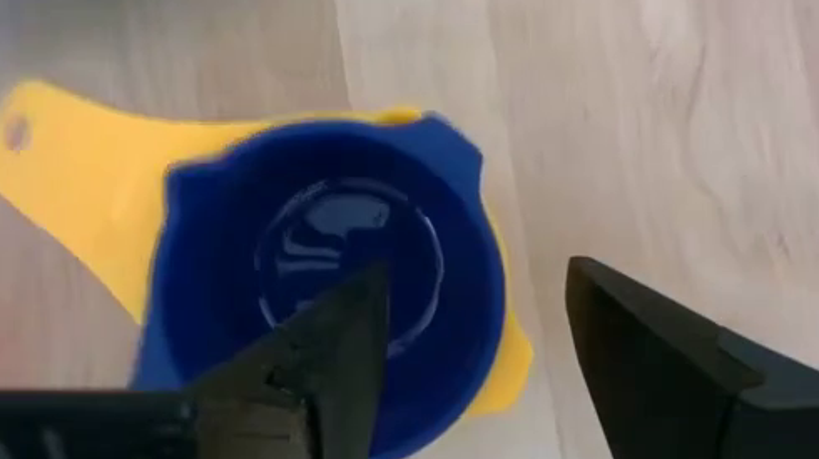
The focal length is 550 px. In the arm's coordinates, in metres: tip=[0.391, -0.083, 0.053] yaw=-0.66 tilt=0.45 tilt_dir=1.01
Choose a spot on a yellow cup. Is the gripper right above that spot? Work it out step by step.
Yellow cup: at (71, 171)
Going straight down, the gripper lands at: (471, 270)
Error right in the image ≈ -0.121 m
Error up in the image ≈ 0.029 m
Image right, in the arm's axes = (cos(yaw), sin(yaw)) = (cos(-0.66), sin(-0.66)) = (0.790, -0.613)
Image up, in the arm's axes = (-sin(yaw), cos(yaw)) = (0.613, 0.790)
Move = error right × image right + error up × image up = -0.121 × (0.790, -0.613) + 0.029 × (0.613, 0.790) = (-0.078, 0.097) m
New position = tip + move = (0.391, -0.083) + (-0.078, 0.097) = (0.313, 0.014) m
Length of the move = √((-0.078)² + 0.097²) = 0.124 m
Lined up (within 0.02 m)? 0.124 ≥ 0.02, so no
